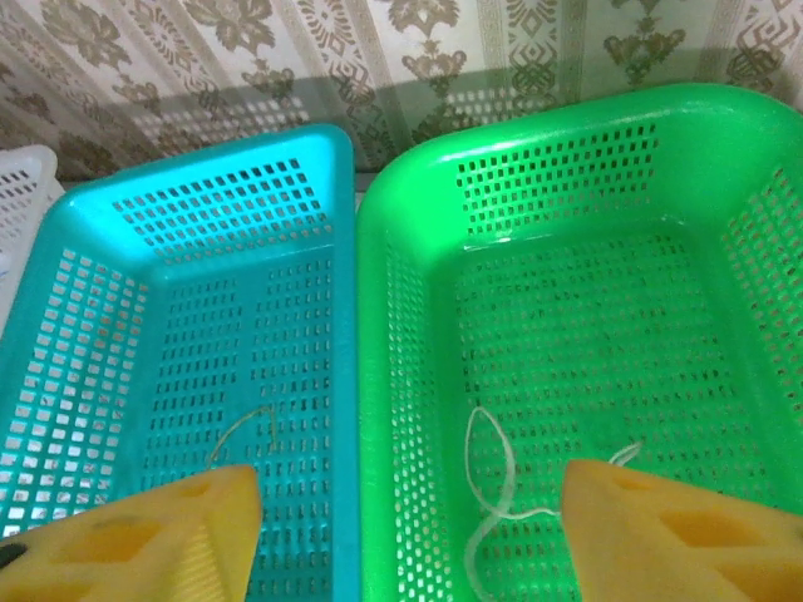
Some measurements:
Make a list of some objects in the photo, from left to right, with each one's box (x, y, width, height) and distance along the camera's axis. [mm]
1. blue plastic basket: [0, 127, 360, 474], 446 mm
2. white plastic basket: [0, 145, 64, 191], 460 mm
3. green plastic basket: [358, 84, 445, 518], 356 mm

